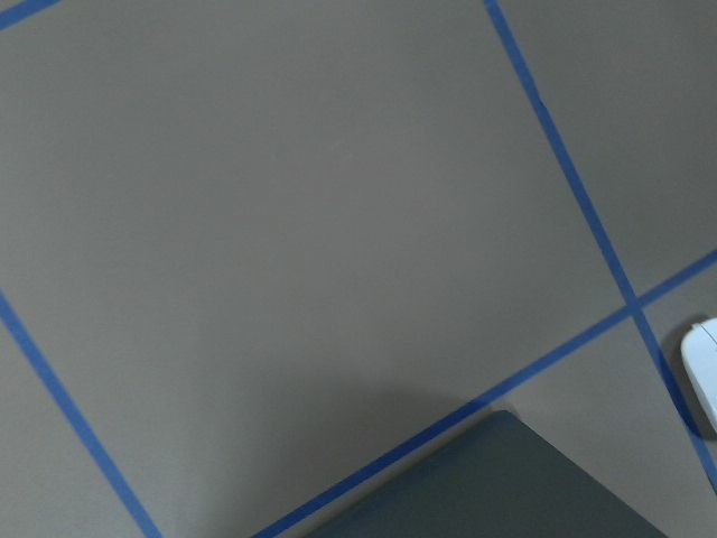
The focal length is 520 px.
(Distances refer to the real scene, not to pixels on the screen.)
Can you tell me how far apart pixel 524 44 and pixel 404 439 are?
0.31 meters

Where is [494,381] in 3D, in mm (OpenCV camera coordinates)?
(106, 86, 405)

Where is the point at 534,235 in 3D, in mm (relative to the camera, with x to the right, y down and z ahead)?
(136, -27, 401)

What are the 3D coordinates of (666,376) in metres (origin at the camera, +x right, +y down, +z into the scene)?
(0.252, 0.086, 0.425)

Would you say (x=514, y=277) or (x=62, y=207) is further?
(x=514, y=277)

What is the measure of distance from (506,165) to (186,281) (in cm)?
25.0

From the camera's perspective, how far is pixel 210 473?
1.227ft

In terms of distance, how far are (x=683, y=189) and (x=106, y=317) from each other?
1.475 feet

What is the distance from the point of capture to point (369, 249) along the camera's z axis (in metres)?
0.38

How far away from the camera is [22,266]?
345 millimetres

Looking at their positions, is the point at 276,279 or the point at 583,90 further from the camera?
the point at 583,90

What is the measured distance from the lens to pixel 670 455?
0.43 meters

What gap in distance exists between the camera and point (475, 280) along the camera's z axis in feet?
1.30

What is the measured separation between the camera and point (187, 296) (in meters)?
0.36

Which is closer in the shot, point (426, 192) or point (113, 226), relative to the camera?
point (113, 226)

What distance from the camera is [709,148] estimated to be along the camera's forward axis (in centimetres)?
42.0

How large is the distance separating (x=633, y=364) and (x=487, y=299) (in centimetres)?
13.5

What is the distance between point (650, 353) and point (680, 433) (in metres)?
0.08

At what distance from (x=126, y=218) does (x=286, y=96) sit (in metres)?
0.14

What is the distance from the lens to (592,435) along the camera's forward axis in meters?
0.42

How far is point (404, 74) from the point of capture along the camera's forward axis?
1.232 feet
